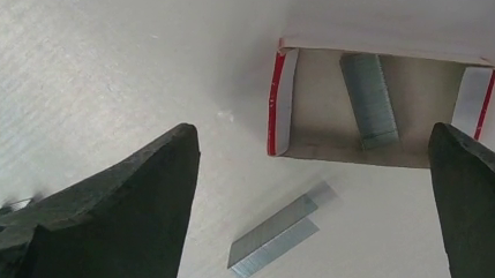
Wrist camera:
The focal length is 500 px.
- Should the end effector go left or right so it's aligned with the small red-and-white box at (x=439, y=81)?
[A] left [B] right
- B
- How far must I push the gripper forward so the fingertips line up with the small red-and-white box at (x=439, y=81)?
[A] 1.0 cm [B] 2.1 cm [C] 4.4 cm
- B
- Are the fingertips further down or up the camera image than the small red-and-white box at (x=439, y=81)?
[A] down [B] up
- A
